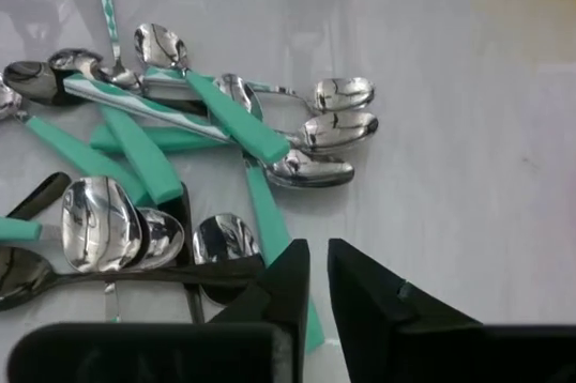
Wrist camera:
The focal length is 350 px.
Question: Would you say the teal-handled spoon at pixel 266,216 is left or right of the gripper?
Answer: Left, I think.

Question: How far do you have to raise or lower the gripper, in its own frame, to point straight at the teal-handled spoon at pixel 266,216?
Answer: Move 2.9 centimetres down.

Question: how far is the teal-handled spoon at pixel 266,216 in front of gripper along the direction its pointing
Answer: That'd be 9.1 centimetres.

